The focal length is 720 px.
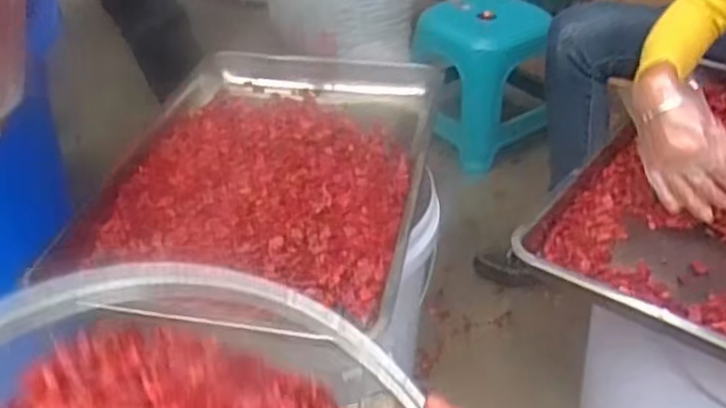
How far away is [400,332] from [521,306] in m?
0.394

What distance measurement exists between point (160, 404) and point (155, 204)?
42.7 centimetres

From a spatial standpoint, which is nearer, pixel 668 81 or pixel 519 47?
pixel 668 81

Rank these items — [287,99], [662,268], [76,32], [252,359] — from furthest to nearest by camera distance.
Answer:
[76,32] → [287,99] → [662,268] → [252,359]

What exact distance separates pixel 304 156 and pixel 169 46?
0.719m

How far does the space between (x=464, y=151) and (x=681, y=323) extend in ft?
3.036

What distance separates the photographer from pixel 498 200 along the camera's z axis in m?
1.557

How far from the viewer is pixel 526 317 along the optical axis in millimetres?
1258

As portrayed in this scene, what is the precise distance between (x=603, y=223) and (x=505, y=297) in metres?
0.499

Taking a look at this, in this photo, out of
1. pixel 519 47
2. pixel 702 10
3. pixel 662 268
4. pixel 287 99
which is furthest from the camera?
pixel 519 47

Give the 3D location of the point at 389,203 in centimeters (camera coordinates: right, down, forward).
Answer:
(3.2, -0.1, 85.2)

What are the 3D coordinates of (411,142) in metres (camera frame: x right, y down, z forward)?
(0.068, -0.086, 1.013)

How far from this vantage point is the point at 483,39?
1.505 metres

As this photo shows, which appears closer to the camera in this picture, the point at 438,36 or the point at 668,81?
the point at 668,81

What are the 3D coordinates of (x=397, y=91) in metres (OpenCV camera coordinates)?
(0.054, -0.176, 1.135)

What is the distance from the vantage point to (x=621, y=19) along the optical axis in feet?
3.602

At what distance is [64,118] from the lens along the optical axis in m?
1.749

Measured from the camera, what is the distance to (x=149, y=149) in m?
0.981

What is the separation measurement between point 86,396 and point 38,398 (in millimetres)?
31

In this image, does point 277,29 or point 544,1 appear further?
point 544,1

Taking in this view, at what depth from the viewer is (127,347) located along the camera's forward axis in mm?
503

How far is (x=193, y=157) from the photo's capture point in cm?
92.7

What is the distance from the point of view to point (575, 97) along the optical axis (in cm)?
112.5
